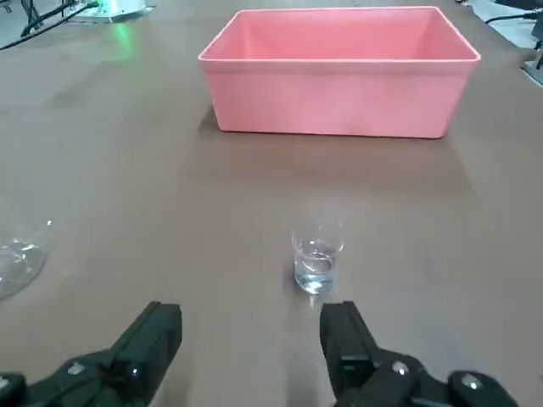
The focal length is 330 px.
Prompt: Which is closer to the camera if you compare the spot at pixel (469, 71) and the spot at pixel (121, 318)? Use a full sentence.
Response: Looking at the spot at pixel (469, 71) and the spot at pixel (121, 318), the camera sits closer to the spot at pixel (121, 318).

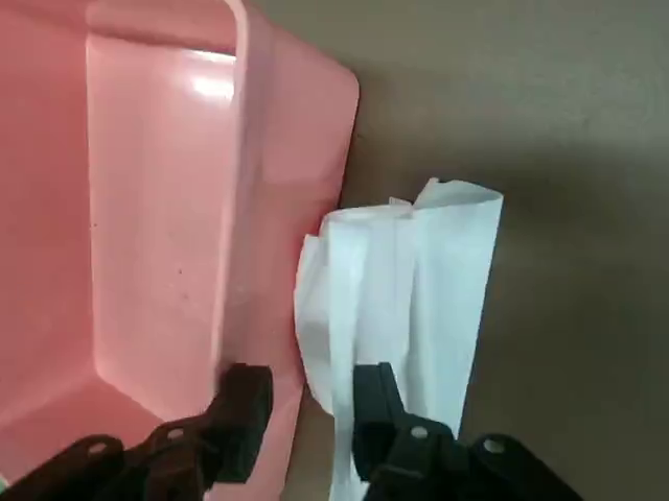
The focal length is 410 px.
Prompt: Which is closer to the camera if you compare the spot at pixel (358, 44) and the spot at pixel (55, 343)? Use a full sentence.
Response: Looking at the spot at pixel (358, 44) and the spot at pixel (55, 343), the camera sits closer to the spot at pixel (358, 44).

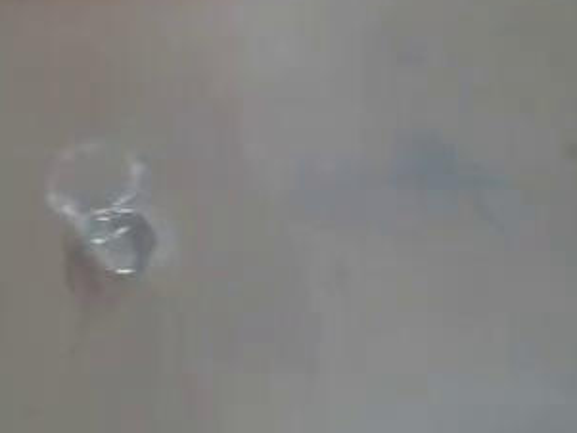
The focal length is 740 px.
Prompt: Which is closer to the camera if you compare the spot at pixel (334, 182) and the spot at pixel (242, 409)? Use a full sentence.
Response: Looking at the spot at pixel (334, 182) and the spot at pixel (242, 409), the camera sits closer to the spot at pixel (242, 409).

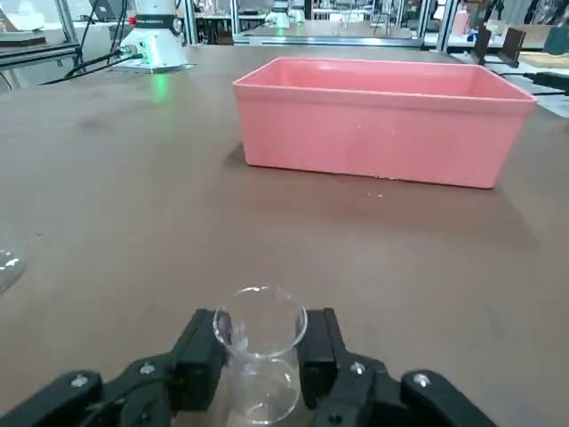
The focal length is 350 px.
Prompt: Which is closer to the camera if you compare the spot at pixel (96, 189) and the spot at pixel (524, 110)? Use a full sentence.
Response: Looking at the spot at pixel (96, 189) and the spot at pixel (524, 110), the camera sits closer to the spot at pixel (524, 110).

